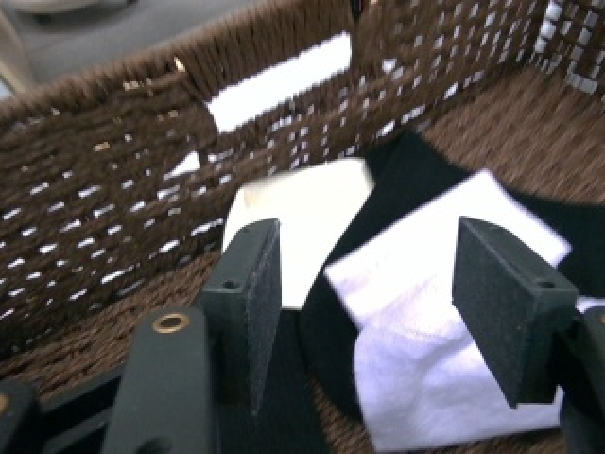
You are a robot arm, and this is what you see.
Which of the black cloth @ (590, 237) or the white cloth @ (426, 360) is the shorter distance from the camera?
the white cloth
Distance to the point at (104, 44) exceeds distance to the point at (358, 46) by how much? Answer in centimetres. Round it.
132 centimeters
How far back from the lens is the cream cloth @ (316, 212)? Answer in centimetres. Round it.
22 centimeters
